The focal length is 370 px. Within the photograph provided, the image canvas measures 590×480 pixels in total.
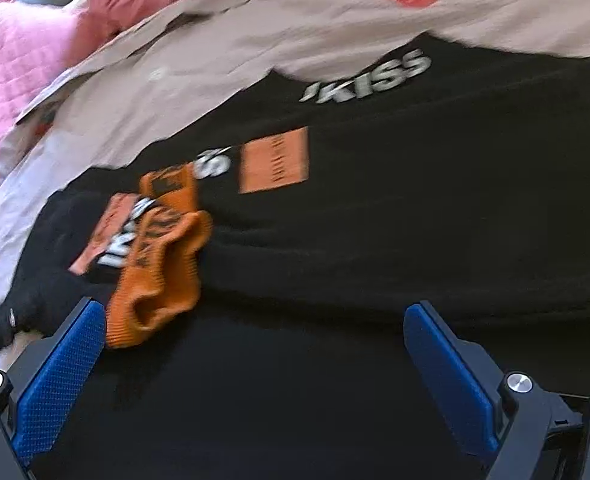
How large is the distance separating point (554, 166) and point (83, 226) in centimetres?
33.1

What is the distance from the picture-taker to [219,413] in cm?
16.0

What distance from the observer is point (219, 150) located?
0.253m

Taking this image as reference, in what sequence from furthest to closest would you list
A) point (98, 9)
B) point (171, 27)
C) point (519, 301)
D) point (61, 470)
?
point (98, 9), point (171, 27), point (61, 470), point (519, 301)

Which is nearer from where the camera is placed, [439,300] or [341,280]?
[439,300]

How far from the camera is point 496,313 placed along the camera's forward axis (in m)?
0.137

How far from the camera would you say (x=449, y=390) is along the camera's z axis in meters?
0.087

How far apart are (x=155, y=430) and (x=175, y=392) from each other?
24 mm

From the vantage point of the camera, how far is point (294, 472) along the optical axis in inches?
5.27

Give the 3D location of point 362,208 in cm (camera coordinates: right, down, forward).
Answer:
(3.6, -1.6, 19.2)

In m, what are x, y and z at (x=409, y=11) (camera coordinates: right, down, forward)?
(0.103, -0.189, 0.260)

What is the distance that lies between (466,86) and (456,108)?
2.2 centimetres

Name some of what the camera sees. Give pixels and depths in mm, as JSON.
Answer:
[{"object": "black garment", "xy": [469, 178], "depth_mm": 174}, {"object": "black sweater", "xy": [439, 226], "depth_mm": 167}, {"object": "orange cuff", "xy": [161, 281], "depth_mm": 196}]

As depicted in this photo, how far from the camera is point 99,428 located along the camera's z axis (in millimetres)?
172

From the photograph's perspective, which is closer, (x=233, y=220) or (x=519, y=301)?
(x=519, y=301)

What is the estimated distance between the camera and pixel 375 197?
0.631 feet

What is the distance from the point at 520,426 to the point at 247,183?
203mm

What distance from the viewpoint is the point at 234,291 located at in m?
0.192
